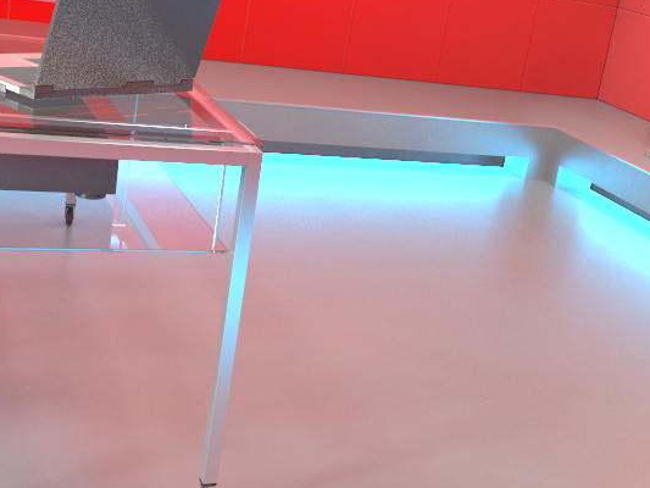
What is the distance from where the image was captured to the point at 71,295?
9.22ft

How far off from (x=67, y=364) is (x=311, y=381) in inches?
21.2

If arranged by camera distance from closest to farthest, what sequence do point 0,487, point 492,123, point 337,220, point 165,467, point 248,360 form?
point 0,487, point 165,467, point 248,360, point 337,220, point 492,123

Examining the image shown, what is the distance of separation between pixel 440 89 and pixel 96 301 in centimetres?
280

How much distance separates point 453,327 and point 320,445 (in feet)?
2.72

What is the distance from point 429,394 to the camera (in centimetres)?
255

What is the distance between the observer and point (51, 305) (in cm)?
273

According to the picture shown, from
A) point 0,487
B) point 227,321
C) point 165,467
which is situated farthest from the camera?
point 165,467

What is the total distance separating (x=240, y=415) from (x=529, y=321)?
1.10 m

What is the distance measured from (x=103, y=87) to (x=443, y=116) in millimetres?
2840

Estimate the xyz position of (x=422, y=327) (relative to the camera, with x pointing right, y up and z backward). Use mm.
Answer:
(267, -228, -2944)

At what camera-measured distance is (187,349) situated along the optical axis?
261 centimetres

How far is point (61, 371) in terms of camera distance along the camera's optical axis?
2.41 m

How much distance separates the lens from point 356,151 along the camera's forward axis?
15.3 ft

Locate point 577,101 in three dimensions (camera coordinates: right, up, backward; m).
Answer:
(1.32, 0.74, -5.54)

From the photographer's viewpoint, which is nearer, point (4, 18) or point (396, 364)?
point (4, 18)

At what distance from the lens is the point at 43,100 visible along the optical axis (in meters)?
1.77

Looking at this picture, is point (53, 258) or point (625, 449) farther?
point (53, 258)

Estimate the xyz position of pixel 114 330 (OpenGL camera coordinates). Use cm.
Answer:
(-50, -20, -265)

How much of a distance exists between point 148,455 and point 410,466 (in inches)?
20.5

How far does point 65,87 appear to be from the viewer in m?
1.77

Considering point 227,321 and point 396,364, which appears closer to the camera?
point 227,321

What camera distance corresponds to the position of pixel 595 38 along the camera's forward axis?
5.60 m
